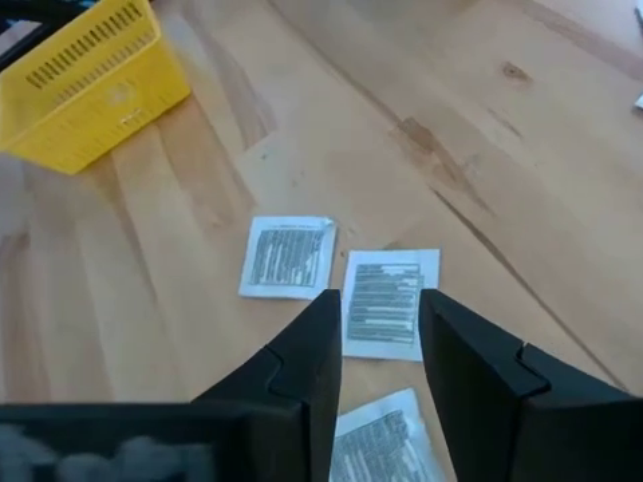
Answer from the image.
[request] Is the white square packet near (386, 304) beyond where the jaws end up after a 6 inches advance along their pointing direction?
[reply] No.
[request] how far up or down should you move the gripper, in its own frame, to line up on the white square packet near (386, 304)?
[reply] 2.0 inches down.
